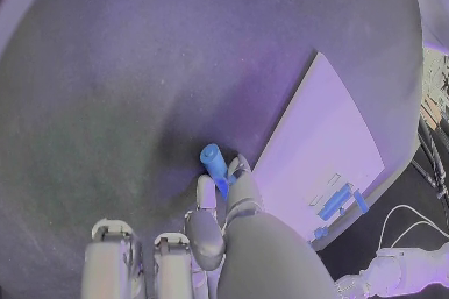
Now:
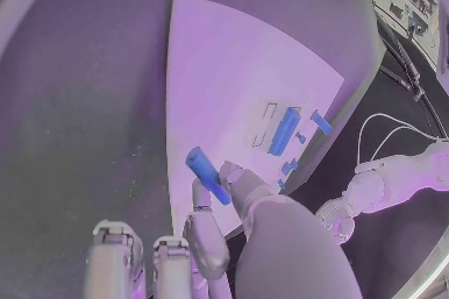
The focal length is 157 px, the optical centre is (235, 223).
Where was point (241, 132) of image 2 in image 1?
[306, 188]
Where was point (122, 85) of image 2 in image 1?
[250, 98]
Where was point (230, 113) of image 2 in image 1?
[307, 170]
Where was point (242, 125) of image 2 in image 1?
[309, 183]
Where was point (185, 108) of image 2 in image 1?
[283, 150]
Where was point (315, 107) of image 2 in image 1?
[358, 186]
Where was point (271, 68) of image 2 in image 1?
[345, 145]
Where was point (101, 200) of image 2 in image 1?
[174, 192]
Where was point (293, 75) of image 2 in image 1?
[355, 155]
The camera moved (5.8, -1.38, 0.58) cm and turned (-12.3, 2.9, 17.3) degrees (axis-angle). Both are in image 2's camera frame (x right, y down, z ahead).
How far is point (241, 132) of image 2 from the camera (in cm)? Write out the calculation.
Match in image 1: (306, 188)
Lens distortion: too large to triangulate
Depth ≈ 18.3 cm
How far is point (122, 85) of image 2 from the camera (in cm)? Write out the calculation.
Match in image 1: (250, 98)
Lens distortion: too large to triangulate
Depth ≈ 7.4 cm
